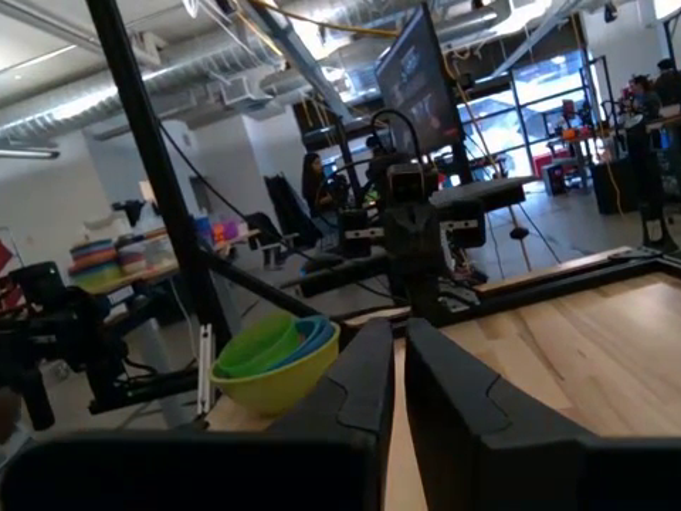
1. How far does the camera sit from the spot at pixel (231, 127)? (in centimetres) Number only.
540.4
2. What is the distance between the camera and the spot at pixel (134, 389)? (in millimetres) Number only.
868
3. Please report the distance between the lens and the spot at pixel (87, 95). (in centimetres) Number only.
454.8
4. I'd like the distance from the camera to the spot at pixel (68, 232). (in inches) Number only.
186.1
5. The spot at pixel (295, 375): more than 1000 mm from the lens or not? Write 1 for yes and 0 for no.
0
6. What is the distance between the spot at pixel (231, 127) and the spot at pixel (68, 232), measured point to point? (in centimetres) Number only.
206.3
